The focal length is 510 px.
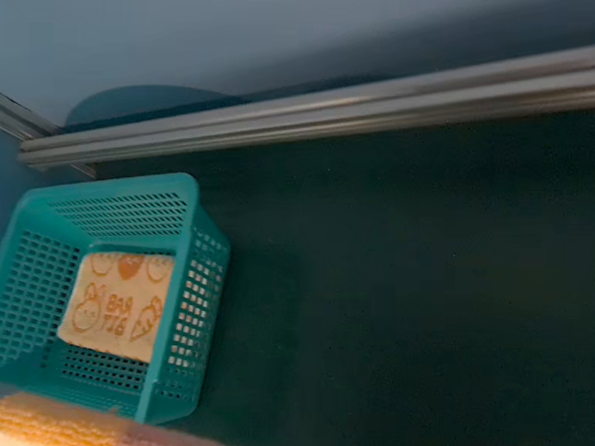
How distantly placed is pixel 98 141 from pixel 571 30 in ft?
1.93

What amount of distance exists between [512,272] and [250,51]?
12.47 inches

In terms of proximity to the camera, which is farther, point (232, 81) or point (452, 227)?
point (232, 81)

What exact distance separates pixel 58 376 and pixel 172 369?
0.29 m

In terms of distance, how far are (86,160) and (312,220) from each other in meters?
0.38

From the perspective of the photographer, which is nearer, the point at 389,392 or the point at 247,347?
the point at 389,392

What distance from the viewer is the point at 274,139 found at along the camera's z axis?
0.60 m

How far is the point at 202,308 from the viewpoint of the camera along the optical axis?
22.23 inches

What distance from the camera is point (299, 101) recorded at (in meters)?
0.56

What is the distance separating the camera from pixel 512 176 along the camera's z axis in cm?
46.5

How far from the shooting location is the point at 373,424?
0.45 metres

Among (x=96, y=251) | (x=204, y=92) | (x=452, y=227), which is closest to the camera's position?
(x=452, y=227)

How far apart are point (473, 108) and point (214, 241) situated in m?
0.30

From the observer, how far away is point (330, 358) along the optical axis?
50.1cm

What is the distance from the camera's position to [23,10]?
0.56m

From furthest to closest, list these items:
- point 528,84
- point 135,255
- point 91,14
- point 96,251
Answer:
1. point 96,251
2. point 135,255
3. point 91,14
4. point 528,84

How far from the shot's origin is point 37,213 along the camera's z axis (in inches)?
28.27

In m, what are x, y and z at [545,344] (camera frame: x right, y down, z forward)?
(0.201, 0.093, 0.397)

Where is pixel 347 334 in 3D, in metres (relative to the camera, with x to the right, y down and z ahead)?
(0.051, 0.105, 0.500)

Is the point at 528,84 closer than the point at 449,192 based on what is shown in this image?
Yes

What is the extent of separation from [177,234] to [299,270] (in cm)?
18.9

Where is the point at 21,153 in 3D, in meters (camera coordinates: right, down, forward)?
(-0.407, -0.092, 0.801)

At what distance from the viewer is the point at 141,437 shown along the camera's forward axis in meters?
0.14
